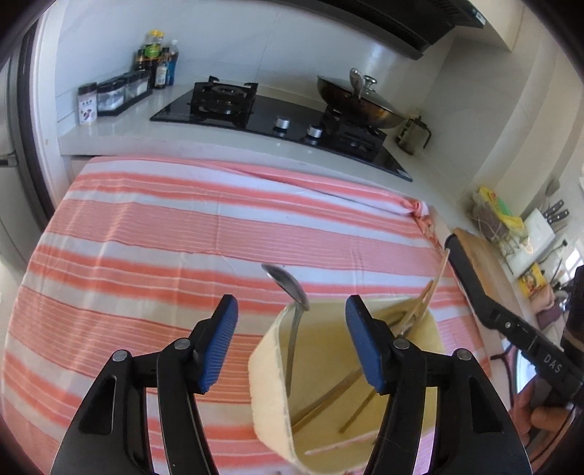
1. distance from camera to the cream plastic bin at 270,384, in centimetres? Leave out the unit.
13.1
2. Give me the range from the camera to pixel 177,363. (Unit: centimetres) Leave out the unit.
6.2
3. From where the camera sits, does pixel 413,361 lie nearer than pixel 310,292? Return a boolean.
True
4. Can you see whether pixel 166,358 or pixel 271,113 is farther from the camera?
pixel 271,113
